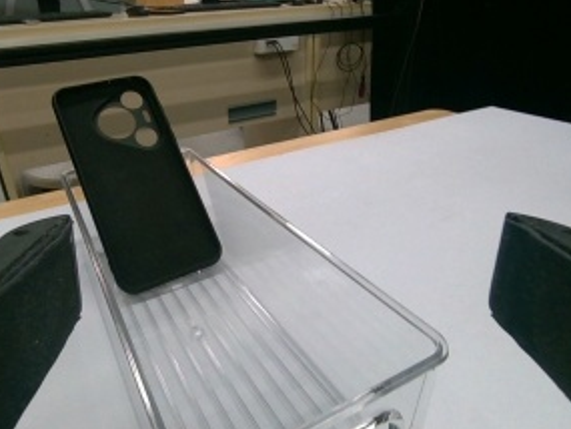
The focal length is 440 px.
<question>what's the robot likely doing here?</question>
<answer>It looks like it's putting a phone case into a clear bin or taking it out.</answer>
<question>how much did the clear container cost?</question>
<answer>Can't tell from a photo.</answer>
<question>Report the point-to-point distance between the surface at (553, 41) and the tray at pixel (293, 255). In mm, please. Roughly is fine.</question>
<answer>1445 mm</answer>
<question>What is the true 3D distance from the case at pixel (139, 183) to the surface at (85, 27) in mm? Roughly is fine.</question>
<answer>1170 mm</answer>
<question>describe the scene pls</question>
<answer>A black phone case with camera cutouts leans inside a clear plastic bin on a white tabletop. Two dark gripper fingers show at the left and right edges. Behind the table there's a beige background with some hanging cables and a dark area on the right.</answer>
<question>Does the camera see the case at pixel (139, 183) from a shorter distance than the surface at (13, 53)?</question>
<answer>yes</answer>
